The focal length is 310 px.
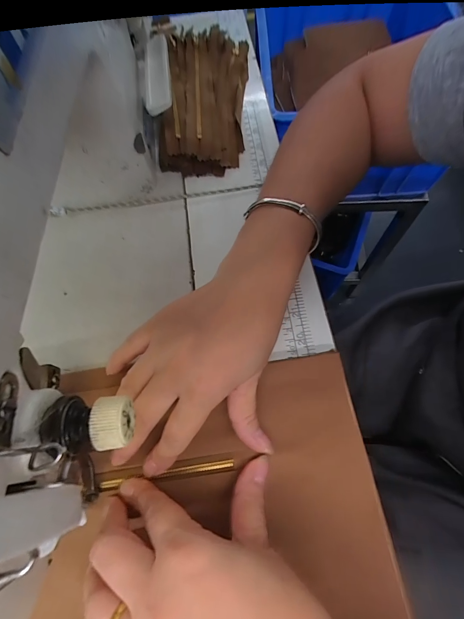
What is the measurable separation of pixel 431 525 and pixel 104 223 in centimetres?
42.0

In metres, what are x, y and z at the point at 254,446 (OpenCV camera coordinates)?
(0.016, 0.097, 0.220)

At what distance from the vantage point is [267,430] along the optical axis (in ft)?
0.766

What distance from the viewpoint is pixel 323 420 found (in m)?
0.237

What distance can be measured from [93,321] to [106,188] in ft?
0.427

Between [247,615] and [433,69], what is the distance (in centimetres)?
34.1

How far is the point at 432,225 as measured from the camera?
1.002 meters

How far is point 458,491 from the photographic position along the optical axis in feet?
0.980

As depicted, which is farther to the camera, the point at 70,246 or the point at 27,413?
the point at 70,246

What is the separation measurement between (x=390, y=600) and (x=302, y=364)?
15.2cm

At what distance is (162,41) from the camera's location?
320mm

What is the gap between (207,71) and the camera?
0.372 meters

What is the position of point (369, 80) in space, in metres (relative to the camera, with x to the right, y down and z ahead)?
(0.117, -0.194, 0.265)

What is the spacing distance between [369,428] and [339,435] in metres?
0.225

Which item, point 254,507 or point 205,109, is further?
point 205,109

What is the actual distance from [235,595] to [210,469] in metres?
0.090

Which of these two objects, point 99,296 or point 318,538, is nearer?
point 318,538

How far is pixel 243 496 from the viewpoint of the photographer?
0.203 metres

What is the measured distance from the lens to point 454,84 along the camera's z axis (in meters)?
0.210

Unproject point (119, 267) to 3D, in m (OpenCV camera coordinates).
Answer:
(-0.109, -0.041, 0.302)

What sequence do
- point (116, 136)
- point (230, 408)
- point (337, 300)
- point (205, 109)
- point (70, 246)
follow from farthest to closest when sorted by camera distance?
1. point (337, 300)
2. point (205, 109)
3. point (70, 246)
4. point (116, 136)
5. point (230, 408)

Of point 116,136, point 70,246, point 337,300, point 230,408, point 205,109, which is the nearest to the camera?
point 230,408

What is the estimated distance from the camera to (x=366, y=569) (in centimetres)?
19.9
